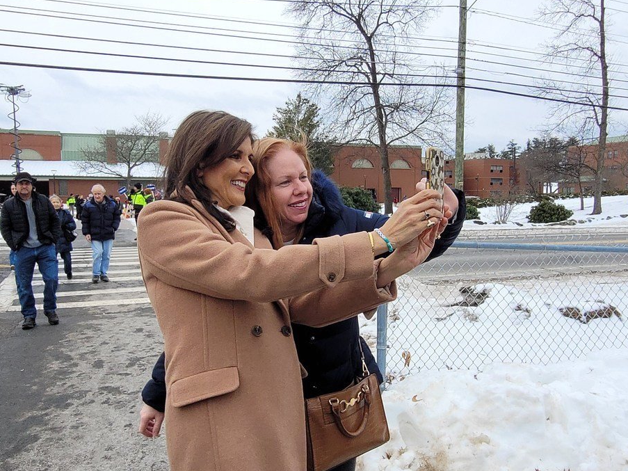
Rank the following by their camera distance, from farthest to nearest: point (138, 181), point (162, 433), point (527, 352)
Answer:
point (138, 181), point (527, 352), point (162, 433)

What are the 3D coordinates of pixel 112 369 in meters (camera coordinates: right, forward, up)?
(-2.05, 5.14, -1.35)

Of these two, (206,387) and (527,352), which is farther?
(527,352)

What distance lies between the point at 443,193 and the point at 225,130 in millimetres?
682

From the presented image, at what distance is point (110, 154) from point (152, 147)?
4.55 m

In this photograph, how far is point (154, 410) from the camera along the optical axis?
1.79 m

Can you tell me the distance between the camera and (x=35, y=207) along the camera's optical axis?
22.0 feet

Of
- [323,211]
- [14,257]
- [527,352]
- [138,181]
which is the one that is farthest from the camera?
[138,181]

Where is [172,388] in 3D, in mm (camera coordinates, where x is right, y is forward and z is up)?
(-355, 1277, -384)

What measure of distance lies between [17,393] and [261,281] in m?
4.32

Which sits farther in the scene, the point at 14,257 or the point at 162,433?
the point at 14,257

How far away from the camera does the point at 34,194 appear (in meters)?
6.86

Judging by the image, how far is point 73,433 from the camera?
3734mm

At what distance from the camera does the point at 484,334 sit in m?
5.46

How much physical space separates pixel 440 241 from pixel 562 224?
76.5ft

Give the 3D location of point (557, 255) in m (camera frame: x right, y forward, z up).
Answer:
(5.34, 11.53, -0.45)

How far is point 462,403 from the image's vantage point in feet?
11.0

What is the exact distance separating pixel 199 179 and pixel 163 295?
1.17 ft

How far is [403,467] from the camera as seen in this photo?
118 inches

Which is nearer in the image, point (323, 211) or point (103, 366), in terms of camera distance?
point (323, 211)

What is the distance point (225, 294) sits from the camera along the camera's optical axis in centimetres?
126

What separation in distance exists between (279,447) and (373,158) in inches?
1682

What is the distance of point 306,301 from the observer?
1.58 m
